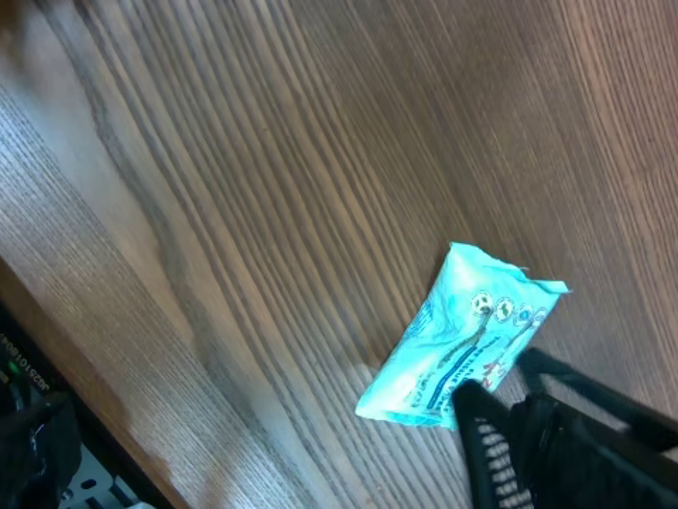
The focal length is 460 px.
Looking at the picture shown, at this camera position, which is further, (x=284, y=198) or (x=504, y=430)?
(x=284, y=198)

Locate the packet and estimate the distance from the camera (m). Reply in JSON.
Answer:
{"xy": [455, 340], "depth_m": 0.258}

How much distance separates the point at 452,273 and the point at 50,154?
9.04 inches

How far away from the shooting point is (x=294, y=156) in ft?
0.833

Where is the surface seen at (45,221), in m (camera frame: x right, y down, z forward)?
(-0.169, -0.019, 0.250)

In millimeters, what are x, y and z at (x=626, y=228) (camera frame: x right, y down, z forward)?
(172, -16, 289)

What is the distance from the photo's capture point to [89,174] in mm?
245

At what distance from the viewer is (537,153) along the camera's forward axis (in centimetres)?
26.9

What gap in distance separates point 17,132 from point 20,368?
13.3cm

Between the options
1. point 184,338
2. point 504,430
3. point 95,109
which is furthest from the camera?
point 184,338

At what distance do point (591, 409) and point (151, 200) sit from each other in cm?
27.2

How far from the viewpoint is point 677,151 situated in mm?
277

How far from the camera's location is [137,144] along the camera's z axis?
24.3 centimetres

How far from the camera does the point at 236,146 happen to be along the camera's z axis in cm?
24.9

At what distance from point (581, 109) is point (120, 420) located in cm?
34.2

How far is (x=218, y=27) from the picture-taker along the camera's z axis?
0.229 meters

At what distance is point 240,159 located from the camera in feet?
0.824
